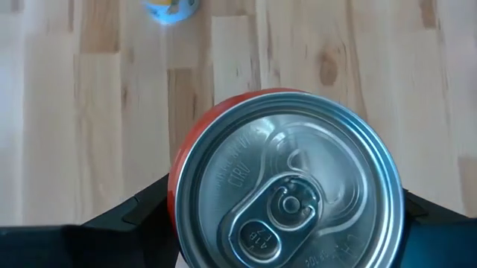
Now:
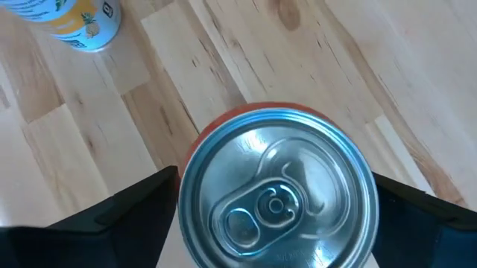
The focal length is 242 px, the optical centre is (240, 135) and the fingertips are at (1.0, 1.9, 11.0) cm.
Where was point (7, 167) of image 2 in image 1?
[48, 80]
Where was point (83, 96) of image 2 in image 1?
[137, 54]
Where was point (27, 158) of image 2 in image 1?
[68, 80]
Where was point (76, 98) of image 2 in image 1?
[130, 52]
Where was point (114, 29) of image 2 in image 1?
[187, 14]
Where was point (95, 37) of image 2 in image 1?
[171, 15]
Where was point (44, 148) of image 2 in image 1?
[85, 80]
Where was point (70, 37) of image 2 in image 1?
[153, 6]
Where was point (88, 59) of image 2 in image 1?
[154, 26]
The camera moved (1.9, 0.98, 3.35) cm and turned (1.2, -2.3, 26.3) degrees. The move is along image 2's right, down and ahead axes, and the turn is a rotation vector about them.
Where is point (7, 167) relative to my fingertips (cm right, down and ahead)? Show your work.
Match in image 1: (48, 80)
Lens distortion: small
Without the rotation = (48, 80) rotated by (-1.2, 2.3, -26.3) degrees = (60, 172)
Shift in x = 60 - 7 = 53 px
Pixels from centre = 60 - 240 = -180 px
Depth = (focal length · move right - pixels from centre · move ahead) / shift = (242 · 1.9 - (-180) · 3.35) / 53 = (459.8 - (-603)) / 53 = 1062.8 / 53 = 20.1 cm
Right of the camera ≈ -19.6 cm
Down from the camera ≈ 2.6 cm
Offset = (right, down, depth) - fingertips = (-19.6, 2.6, 20.1) - (1.0, 1.9, 11.0) = (-20.6, 0.7, 9.1) cm
Between the fingers? no
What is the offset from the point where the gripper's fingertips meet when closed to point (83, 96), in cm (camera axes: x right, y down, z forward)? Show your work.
Match in image 1: (137, 54)
Lens distortion: small
Without the rotation = (137, 54) rotated by (-1.2, 2.3, -26.3) degrees = (125, 111)
Shift in x = 125 - 83 = 42 px
Pixels from centre = 125 - 240 = -115 px
Depth = (focal length · move right - pixels from centre · move ahead) / shift = (242 · 1.9 - (-115) · 3.35) / 42 = (459.8 - (-385.25)) / 42 = 845.05 / 42 = 20.1 cm
Right of the camera = (x - centre x) · depth / focal length = (83 - 240) · 20.1 / 242 = -13.0 cm
Down from the camera = (y - centre y) · depth / focal length = (96 - 135) · 20.1 / 242 = -3.2 cm
Offset = (right, down, depth) - fingertips = (-13.0, -3.2, 20.1) - (1.0, 1.9, 11.0) = (-14.0, -5.1, 9.1) cm
Between the fingers? no
